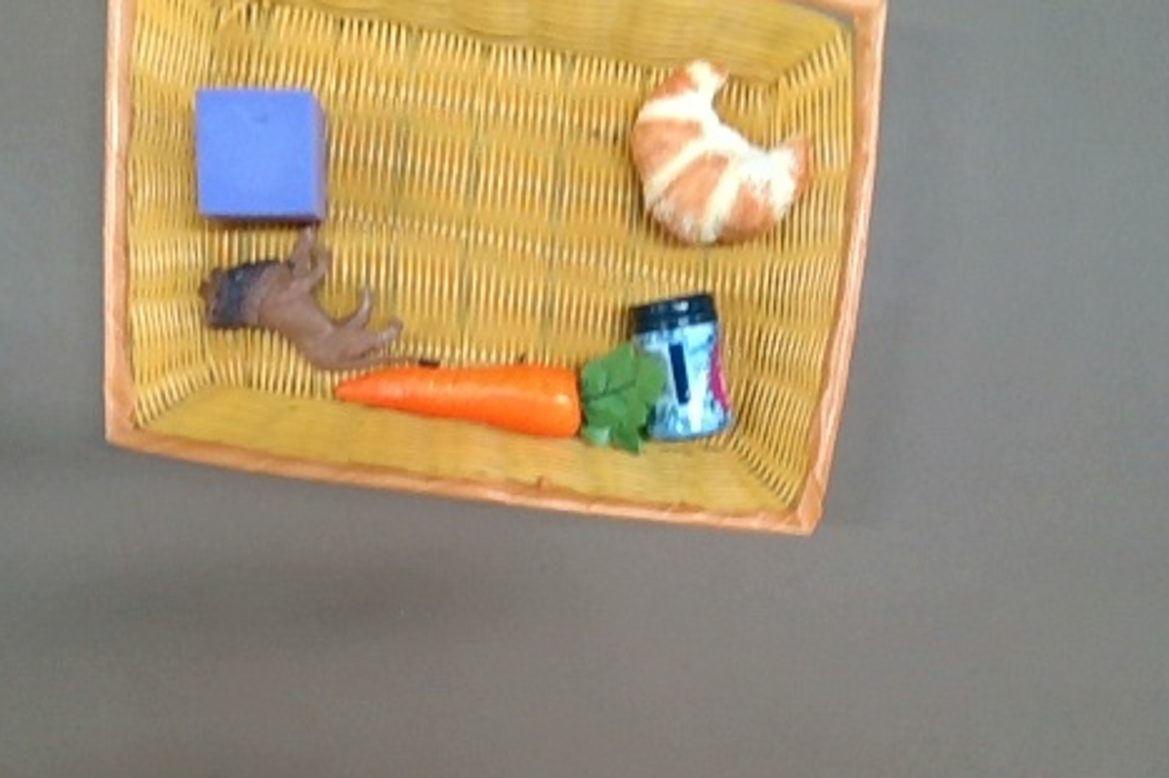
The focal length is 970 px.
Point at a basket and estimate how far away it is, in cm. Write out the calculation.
Pixel: (481, 66)
Endpoints: (108, 165), (862, 266)
Apparent span = √((862 - 108)² + (266 - 165)²) = 761 px
Real span ≈ 39.5 cm
Depth = focal length · real span / apparent span = 970 · 39.5 / 761 = 50.3 cm
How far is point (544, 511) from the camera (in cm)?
58.9
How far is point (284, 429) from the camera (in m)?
0.540
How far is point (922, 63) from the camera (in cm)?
55.5
